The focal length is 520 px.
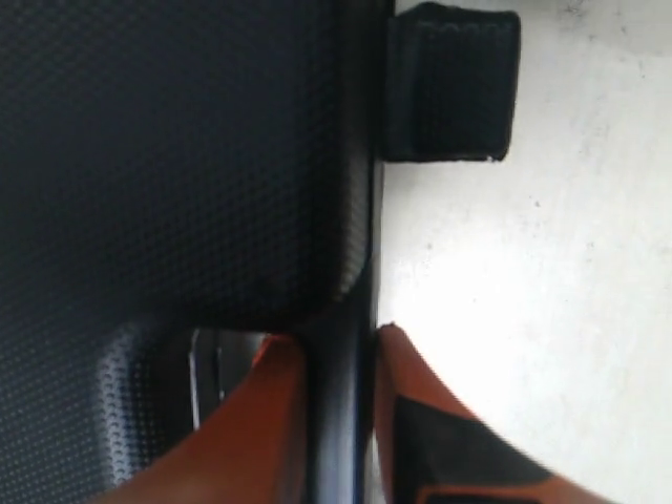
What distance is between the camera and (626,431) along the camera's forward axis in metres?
0.18

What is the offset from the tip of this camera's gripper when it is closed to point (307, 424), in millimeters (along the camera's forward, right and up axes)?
(-20, -7, -6)

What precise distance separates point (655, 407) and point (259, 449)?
16.1 centimetres

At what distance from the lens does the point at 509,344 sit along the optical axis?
173 millimetres

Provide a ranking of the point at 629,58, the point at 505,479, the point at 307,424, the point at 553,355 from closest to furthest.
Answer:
the point at 505,479
the point at 307,424
the point at 629,58
the point at 553,355

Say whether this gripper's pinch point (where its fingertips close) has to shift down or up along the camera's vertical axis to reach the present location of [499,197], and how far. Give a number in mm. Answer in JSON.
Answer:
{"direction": "up", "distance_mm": 41}

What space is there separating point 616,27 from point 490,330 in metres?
0.10

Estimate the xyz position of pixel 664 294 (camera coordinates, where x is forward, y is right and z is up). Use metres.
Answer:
(0.164, 0.104, -0.021)

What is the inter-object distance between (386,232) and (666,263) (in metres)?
0.09

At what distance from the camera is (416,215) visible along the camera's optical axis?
0.16 m

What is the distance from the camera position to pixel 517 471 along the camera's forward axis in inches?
2.55

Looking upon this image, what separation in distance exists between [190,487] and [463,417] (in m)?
0.04

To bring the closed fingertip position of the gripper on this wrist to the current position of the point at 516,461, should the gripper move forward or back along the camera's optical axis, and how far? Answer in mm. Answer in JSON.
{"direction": "back", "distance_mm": 52}

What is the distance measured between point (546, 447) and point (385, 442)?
0.12m

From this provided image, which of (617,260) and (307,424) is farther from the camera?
(617,260)

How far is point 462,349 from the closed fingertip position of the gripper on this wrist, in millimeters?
70

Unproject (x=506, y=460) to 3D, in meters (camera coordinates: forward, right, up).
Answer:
(0.068, 0.022, -0.030)

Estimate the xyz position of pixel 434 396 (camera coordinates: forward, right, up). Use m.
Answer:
(0.085, 0.016, -0.027)

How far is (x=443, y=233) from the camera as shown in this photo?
165 millimetres

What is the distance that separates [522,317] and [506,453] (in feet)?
0.35

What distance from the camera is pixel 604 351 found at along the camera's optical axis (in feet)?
0.56

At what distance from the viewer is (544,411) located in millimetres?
179

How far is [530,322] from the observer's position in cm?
17.0

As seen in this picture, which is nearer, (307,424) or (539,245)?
(307,424)

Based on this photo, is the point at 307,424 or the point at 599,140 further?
the point at 599,140

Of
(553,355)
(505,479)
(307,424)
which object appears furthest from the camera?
(553,355)

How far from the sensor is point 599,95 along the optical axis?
0.489 ft
